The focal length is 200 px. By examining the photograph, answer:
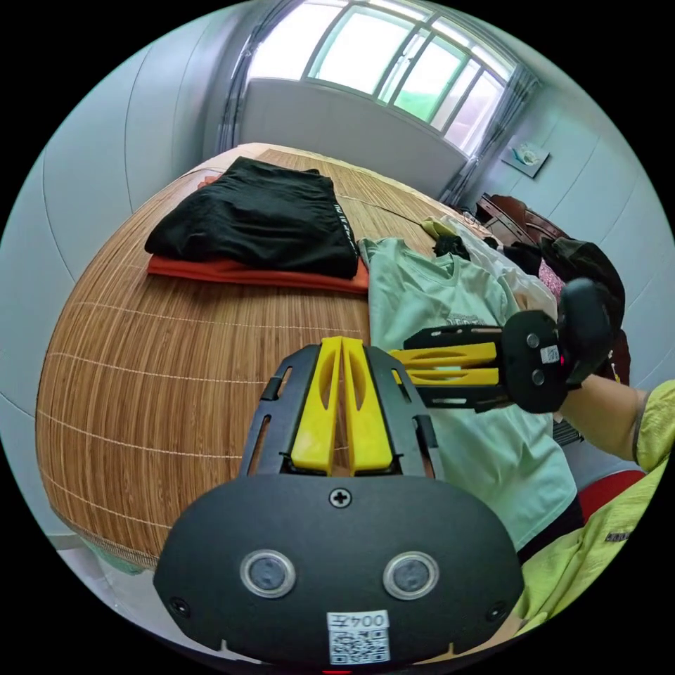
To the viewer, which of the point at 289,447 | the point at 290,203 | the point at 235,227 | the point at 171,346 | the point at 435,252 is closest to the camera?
the point at 289,447

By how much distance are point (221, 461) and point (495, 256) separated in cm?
77.0

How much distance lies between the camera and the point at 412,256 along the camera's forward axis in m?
0.384

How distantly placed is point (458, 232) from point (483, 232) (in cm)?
121.1

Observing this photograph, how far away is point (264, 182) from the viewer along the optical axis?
0.264 metres

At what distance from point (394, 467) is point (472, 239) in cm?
70.7

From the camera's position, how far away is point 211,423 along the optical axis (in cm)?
12.9

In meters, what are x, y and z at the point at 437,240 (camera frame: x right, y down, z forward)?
(0.295, -0.311, 0.500)

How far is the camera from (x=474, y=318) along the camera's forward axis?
1.161ft

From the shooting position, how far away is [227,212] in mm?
193

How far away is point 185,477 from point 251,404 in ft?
0.266

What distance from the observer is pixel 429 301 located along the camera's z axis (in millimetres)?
311

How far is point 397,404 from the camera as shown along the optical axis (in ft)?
0.263

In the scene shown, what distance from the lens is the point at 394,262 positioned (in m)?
0.332

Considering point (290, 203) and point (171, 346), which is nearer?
point (171, 346)

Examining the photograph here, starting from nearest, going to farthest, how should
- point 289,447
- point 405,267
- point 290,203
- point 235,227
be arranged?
1. point 289,447
2. point 235,227
3. point 290,203
4. point 405,267

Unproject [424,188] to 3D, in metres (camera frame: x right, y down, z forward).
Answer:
(0.934, -1.706, 1.642)

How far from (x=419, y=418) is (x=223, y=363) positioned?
160 millimetres

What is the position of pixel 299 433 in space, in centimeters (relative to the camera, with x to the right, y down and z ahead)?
(-1.5, 3.3, 6.9)

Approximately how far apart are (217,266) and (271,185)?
8.07 inches

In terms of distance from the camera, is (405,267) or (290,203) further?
(405,267)

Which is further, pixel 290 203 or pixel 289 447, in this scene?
pixel 290 203

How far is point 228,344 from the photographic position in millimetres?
168
